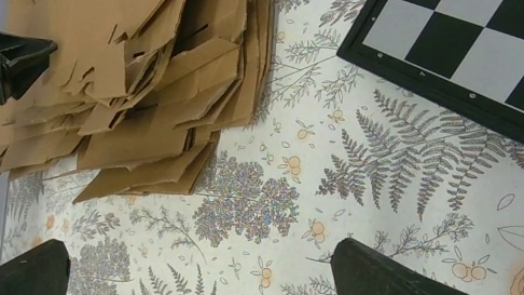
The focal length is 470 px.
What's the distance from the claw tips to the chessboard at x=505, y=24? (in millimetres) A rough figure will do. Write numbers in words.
two hundred forty-eight millimetres
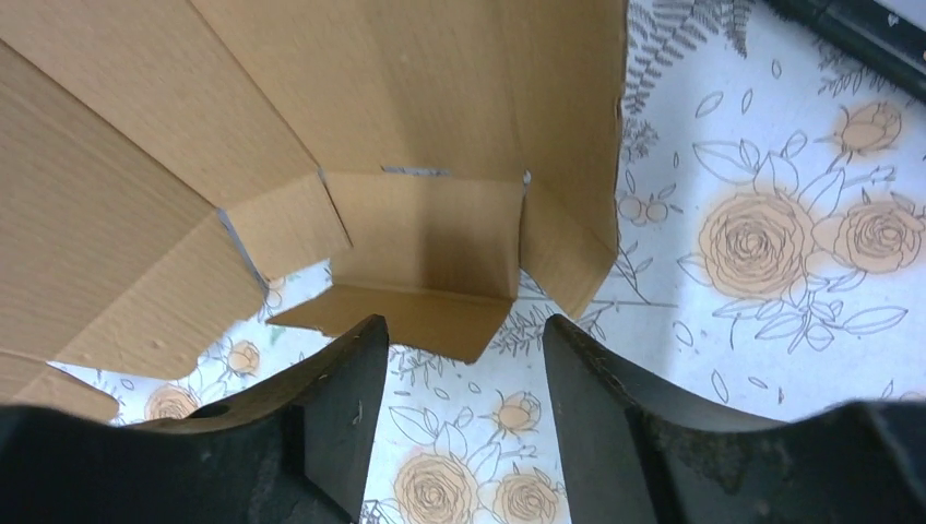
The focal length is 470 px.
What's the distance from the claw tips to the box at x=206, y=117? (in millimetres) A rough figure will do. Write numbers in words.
one hundred twenty millimetres
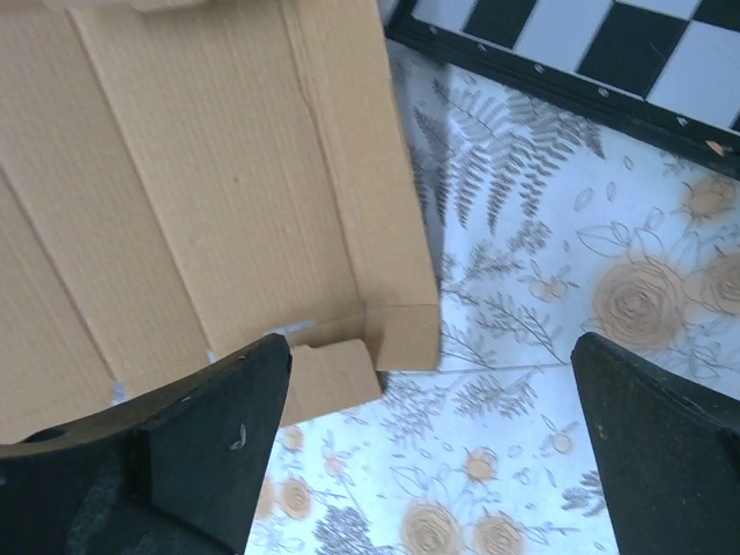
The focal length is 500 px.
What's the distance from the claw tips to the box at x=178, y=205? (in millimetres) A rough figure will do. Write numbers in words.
one hundred sixty-four millimetres
